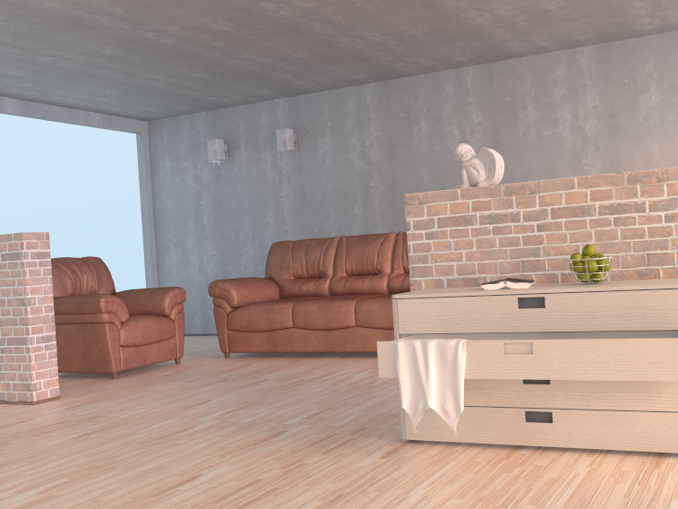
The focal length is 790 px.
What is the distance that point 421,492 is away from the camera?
8.47 feet

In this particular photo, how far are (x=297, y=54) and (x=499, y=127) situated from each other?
1.98 meters

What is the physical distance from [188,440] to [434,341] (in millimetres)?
1348

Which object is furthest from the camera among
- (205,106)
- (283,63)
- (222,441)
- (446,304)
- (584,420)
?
(205,106)

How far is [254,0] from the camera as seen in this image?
203 inches

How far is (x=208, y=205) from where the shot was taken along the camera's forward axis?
8.84 metres

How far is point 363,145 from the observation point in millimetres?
7899

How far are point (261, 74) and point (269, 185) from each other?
4.96 feet

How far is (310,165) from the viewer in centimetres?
820

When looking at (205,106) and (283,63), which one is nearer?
(283,63)

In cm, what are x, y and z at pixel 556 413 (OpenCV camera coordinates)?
(81, 60, 294)

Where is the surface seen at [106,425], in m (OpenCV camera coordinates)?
(-1.19, 0.87, 4.13)

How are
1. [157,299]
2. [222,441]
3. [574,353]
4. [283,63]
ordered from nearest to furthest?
[574,353] < [222,441] < [157,299] < [283,63]

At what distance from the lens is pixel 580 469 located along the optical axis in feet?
8.86

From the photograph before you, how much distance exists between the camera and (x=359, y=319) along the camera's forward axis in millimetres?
5994

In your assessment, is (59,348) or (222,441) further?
(59,348)

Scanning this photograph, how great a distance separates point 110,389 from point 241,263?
3.41m

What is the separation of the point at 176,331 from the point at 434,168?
2.85 meters

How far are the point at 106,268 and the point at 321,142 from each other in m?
2.56

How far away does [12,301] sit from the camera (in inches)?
197

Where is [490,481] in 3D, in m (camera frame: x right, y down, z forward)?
(0.51, 0.76, 2.64)

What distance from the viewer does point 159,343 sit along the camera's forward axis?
20.6 feet

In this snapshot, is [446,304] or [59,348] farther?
[59,348]
